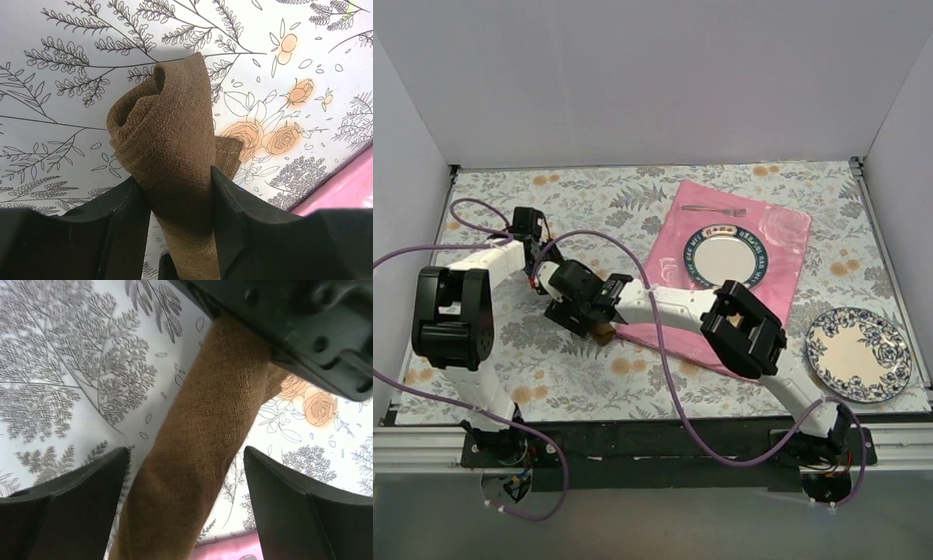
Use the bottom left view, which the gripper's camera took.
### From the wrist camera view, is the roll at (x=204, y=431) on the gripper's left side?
No.

